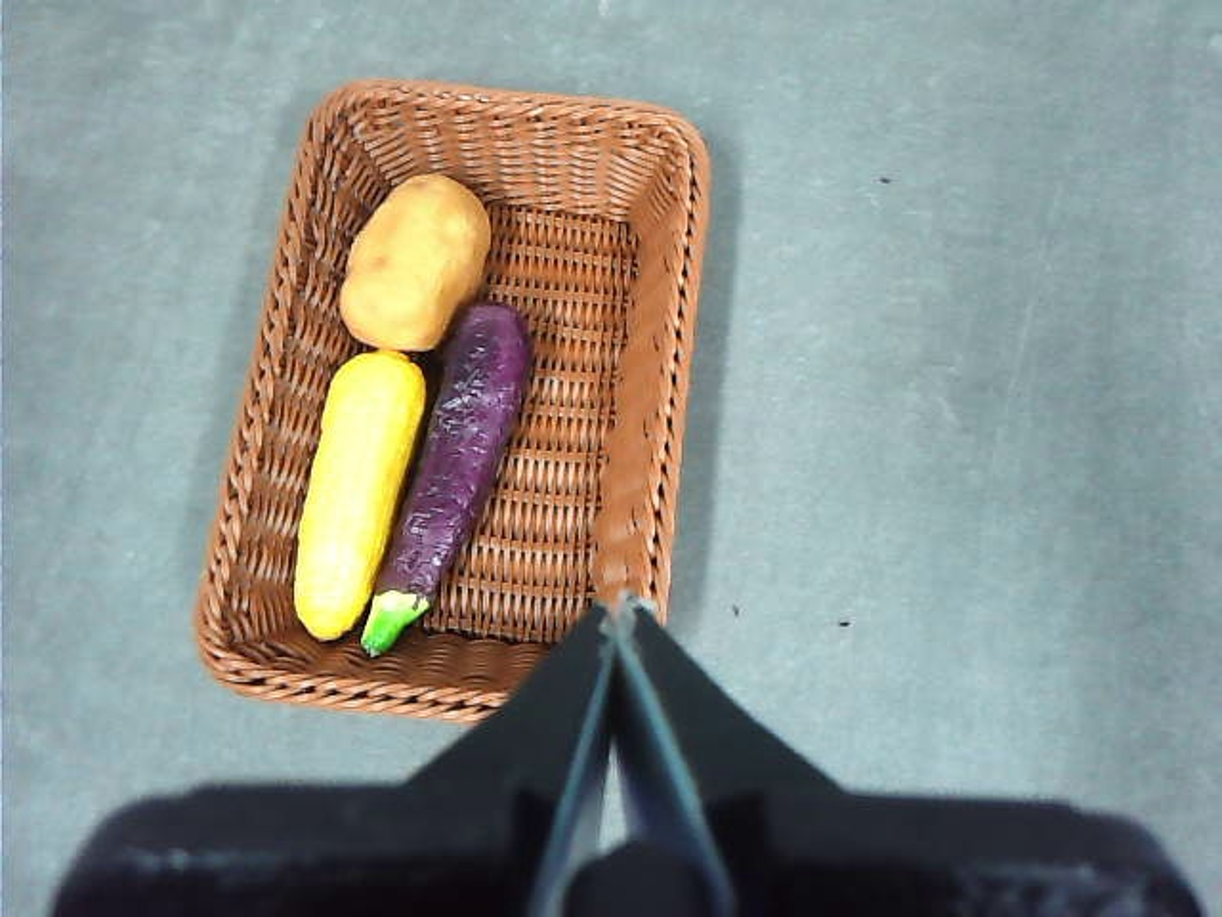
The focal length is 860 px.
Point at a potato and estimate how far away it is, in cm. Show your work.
Position in the image: (415, 260)
Edge pixels: (359, 339), (472, 192)
Span in the image = √((472 − 359)² + (339 − 192)²) = 185 px
Actual span ≈ 8.9 cm
Depth = focal length × actual span ÷ span in the image = 860 × 8.9 ÷ 185 = 41.4 cm
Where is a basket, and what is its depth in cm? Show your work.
Position in the image: (652, 365)
Edge pixels: (421, 716), (486, 89)
Span in the image = √((486 − 421)² + (716 − 89)²) = 630 px
Actual span ≈ 29.1 cm
Depth = focal length × actual span ÷ span in the image = 860 × 29.1 ÷ 630 = 39.7 cm
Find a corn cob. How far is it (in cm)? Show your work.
Position in the image: (359, 493)
Edge pixels: (325, 641), (386, 351)
Span in the image = √((386 − 325)² + (641 − 351)²) = 296 px
Actual span ≈ 13.2 cm
Depth = focal length × actual span ÷ span in the image = 860 × 13.2 ÷ 296 = 38.4 cm
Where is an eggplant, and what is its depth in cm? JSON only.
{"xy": [457, 449], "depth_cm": 39.0}
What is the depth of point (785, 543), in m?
0.437
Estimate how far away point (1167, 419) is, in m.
0.459
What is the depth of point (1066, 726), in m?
0.419
